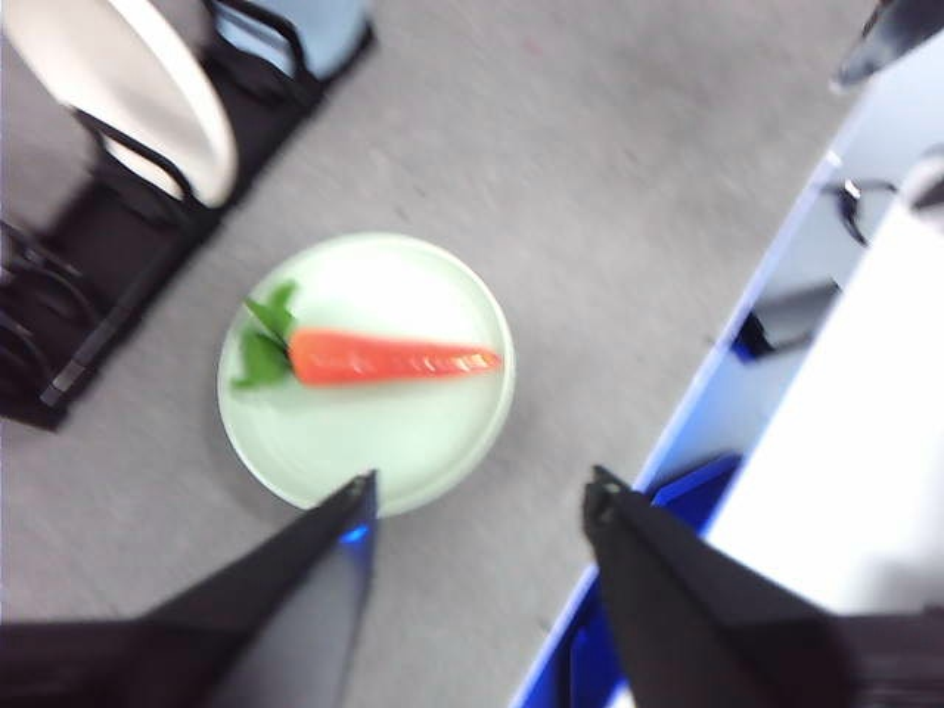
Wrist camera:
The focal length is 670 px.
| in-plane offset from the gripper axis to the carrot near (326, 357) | left: 10.6 centimetres, then down: 8.8 centimetres |
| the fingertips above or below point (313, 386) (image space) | below |
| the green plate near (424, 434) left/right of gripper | left |
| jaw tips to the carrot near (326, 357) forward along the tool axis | 30.9 centimetres |
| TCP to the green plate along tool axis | 29.9 centimetres |
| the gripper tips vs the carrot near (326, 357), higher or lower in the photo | lower |
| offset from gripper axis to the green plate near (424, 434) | left: 4.1 centimetres, then down: 14.2 centimetres |
